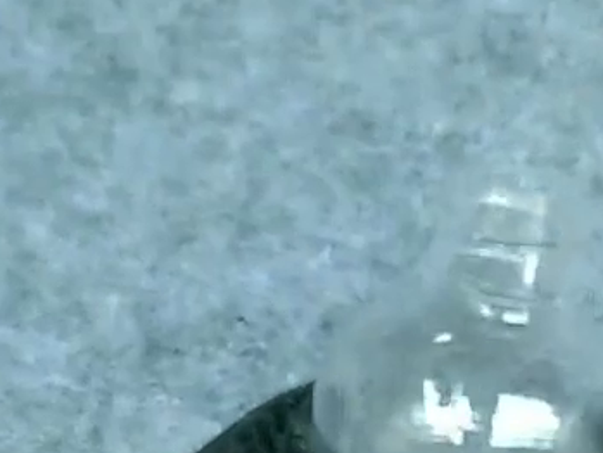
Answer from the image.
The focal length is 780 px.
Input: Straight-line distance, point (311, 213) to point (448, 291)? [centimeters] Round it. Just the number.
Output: 2
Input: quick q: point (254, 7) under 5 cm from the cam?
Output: No
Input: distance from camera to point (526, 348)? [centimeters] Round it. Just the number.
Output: 10
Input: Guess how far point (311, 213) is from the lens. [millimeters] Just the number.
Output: 108
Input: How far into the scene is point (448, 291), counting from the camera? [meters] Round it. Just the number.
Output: 0.11
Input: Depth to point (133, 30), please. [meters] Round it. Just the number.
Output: 0.10
